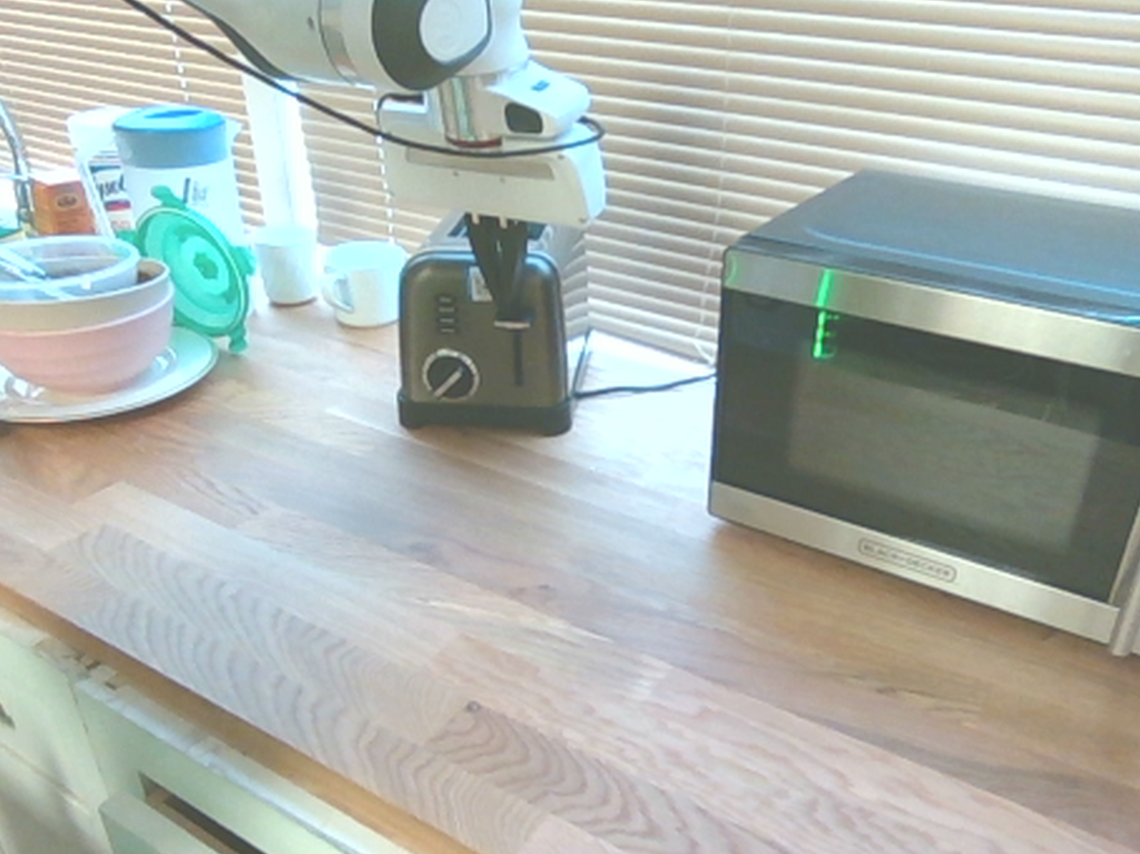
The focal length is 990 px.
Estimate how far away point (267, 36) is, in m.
0.68
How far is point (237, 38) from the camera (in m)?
0.70
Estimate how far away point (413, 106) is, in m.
0.82
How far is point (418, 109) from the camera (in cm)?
81.8
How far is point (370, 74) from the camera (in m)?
0.67
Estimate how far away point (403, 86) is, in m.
0.67
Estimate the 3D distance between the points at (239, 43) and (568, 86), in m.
0.24
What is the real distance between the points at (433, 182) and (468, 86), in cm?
11.5
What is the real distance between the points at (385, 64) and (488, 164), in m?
0.17
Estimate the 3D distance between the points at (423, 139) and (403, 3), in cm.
19.0
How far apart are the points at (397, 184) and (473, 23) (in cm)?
21.1
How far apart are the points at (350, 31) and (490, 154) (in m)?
0.17
